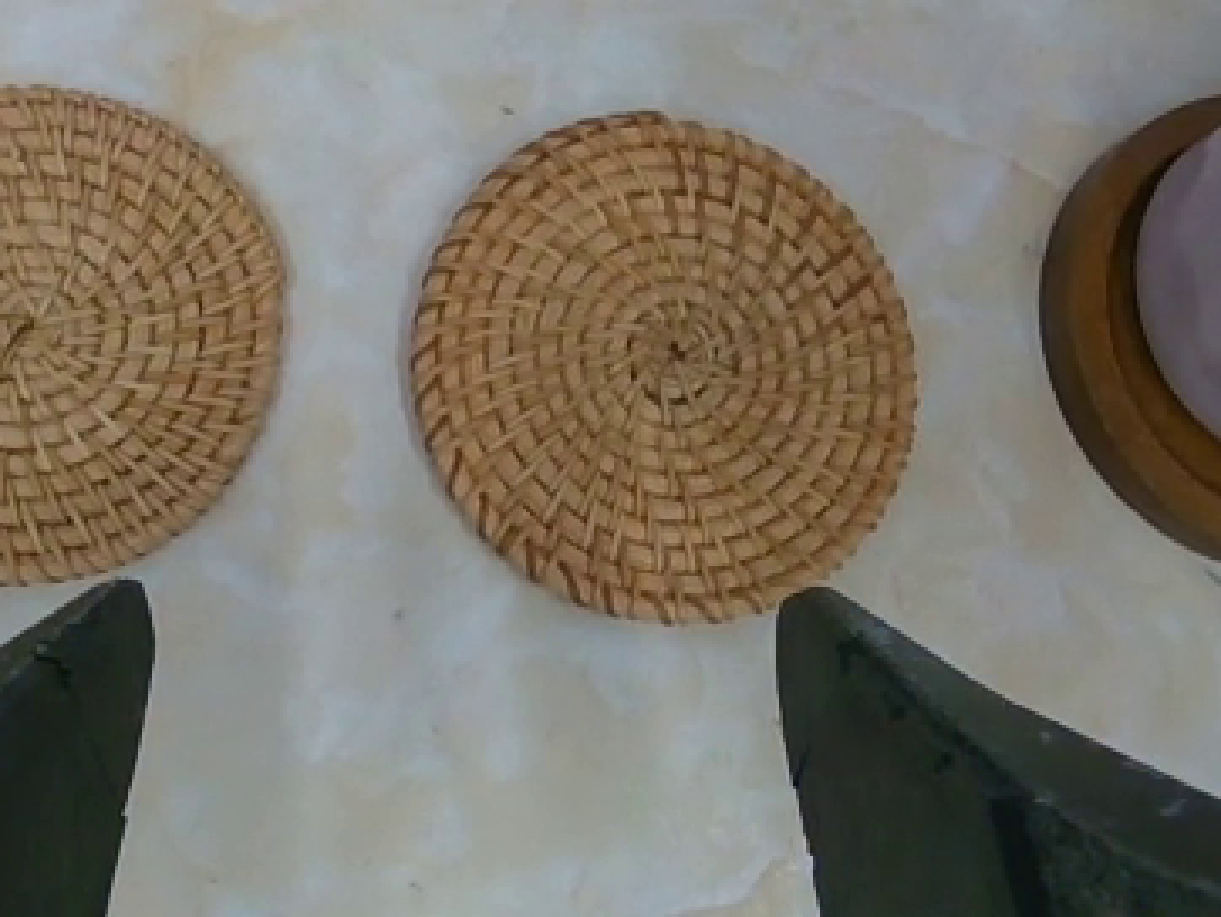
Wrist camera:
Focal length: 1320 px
A grasp on the wooden coaster seen at (659, 369) requires a jaw opening of about 106mm.
